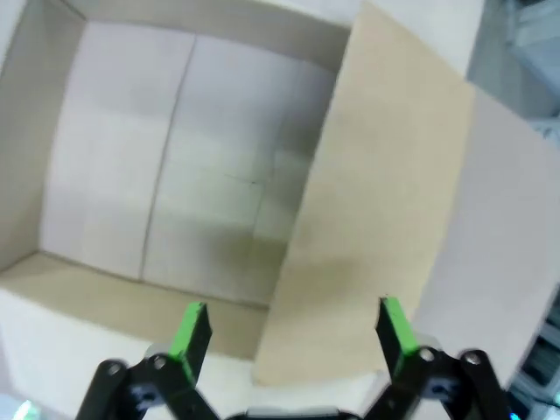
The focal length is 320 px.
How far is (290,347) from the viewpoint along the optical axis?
186mm

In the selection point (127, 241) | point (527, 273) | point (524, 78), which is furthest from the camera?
point (524, 78)

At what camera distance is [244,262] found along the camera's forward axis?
1.014ft

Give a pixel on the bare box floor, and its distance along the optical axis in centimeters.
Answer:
(176,149), 28.2 centimeters

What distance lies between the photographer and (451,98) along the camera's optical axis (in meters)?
0.188

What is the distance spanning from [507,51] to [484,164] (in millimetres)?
1394

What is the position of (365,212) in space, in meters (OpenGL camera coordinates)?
(0.049, 0.004, -0.182)

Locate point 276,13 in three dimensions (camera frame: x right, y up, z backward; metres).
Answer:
(-0.003, 0.145, -0.193)

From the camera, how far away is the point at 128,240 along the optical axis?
0.289 metres

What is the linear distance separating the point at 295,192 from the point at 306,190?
0.138 metres

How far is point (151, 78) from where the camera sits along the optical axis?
265 millimetres

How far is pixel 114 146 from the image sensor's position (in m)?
0.272

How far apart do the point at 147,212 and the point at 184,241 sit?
0.046 metres

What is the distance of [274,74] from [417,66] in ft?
0.486

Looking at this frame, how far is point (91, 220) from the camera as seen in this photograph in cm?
28.1

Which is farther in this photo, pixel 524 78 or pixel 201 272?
pixel 524 78

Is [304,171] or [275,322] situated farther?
[304,171]

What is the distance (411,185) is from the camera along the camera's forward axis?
0.191m
